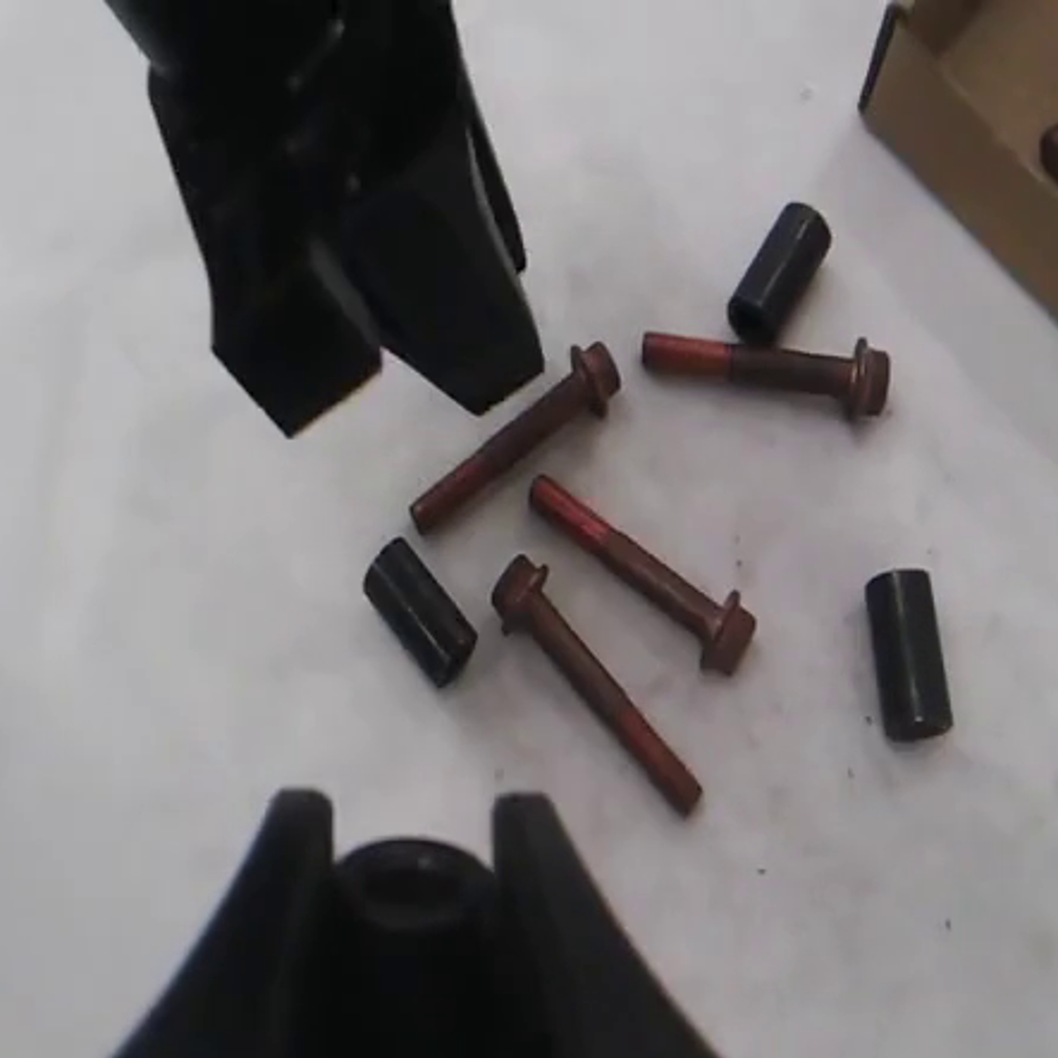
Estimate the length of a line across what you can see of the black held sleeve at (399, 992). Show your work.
Real size: about 1.4 cm
Edges: (330, 991), (493, 994)
Size in pixels = sqrt((493 - 330)^2 + (994 - 991)^2) = 163 px
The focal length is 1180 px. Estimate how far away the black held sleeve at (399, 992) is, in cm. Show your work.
Depth = focal length * real size / size in pixels = 1180 * 1.4 / 163 = 10.1 cm
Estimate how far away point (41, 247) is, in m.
0.362
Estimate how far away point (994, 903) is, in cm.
27.2
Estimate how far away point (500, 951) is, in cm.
10.3
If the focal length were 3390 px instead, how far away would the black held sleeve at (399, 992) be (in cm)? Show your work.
Depth = focal length * real size / size in pixels = 3390 * 1.4 / 163 = 29.1 cm
